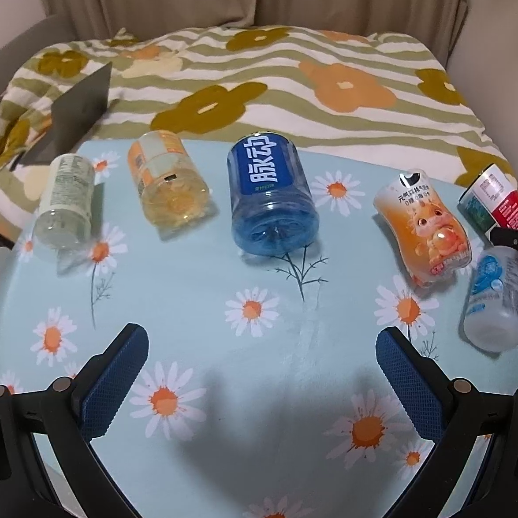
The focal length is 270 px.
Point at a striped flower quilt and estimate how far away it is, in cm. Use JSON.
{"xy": [266, 81], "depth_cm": 61.8}
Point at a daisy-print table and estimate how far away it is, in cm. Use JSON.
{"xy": [194, 315], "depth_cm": 20.5}
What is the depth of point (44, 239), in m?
0.202
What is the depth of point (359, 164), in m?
0.272
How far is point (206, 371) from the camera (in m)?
0.185
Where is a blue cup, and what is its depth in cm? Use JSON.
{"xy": [269, 195], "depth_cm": 18.1}
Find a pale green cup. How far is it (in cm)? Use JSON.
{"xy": [67, 200], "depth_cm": 20.1}
